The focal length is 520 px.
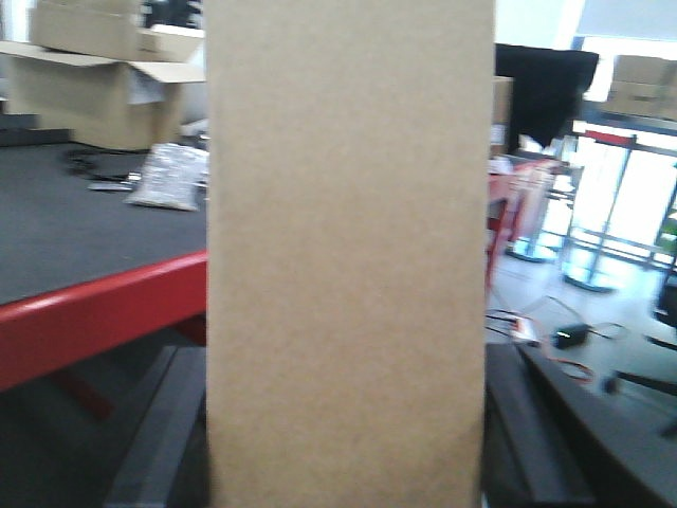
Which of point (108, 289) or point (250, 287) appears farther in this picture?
point (108, 289)

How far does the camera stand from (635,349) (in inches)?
121.24

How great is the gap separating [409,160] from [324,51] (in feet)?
0.07

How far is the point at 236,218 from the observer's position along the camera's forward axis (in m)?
0.09

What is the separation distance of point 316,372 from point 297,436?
1.1 cm

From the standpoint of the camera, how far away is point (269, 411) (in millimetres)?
87

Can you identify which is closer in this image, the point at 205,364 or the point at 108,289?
the point at 205,364

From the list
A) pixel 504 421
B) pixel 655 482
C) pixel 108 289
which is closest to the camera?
pixel 655 482

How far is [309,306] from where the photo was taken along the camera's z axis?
87mm

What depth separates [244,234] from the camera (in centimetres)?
8.6

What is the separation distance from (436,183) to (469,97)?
0.01m

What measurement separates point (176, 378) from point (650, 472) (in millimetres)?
71

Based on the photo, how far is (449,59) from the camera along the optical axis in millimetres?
89

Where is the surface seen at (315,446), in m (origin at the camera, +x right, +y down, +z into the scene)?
(-0.004, 0.034, 0.087)

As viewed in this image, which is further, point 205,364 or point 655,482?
point 205,364

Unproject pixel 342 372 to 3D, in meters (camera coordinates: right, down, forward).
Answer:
(0.000, 0.022, 0.087)

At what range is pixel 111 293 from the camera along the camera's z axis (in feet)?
2.42

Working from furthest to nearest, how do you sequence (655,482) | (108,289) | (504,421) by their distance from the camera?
(108,289) → (504,421) → (655,482)

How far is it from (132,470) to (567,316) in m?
3.70

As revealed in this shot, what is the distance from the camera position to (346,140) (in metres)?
0.09

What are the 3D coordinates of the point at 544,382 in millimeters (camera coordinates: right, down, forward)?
(34, 24, 89)

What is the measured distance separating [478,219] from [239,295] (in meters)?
0.04

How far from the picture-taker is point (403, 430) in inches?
3.47
